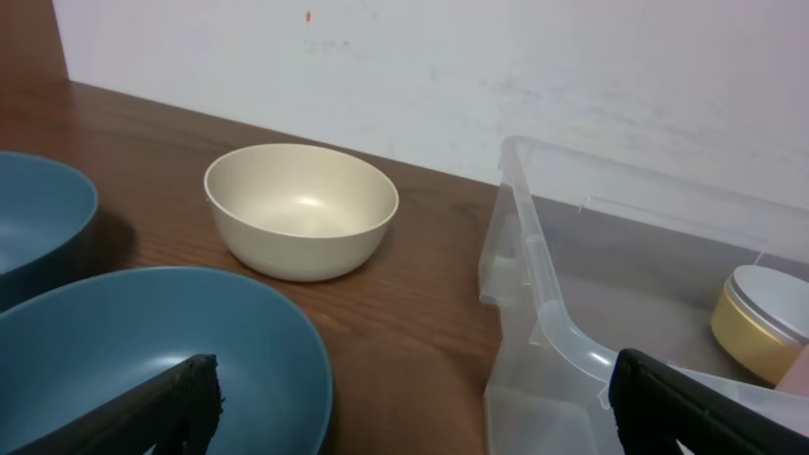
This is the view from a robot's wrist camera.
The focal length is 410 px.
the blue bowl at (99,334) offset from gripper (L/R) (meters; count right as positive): -0.182
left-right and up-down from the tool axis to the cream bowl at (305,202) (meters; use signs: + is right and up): (-0.109, -0.096)
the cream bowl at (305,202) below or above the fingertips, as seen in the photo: above
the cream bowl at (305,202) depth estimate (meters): 0.438
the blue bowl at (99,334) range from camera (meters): 0.241
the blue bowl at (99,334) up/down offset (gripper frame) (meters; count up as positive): -0.090
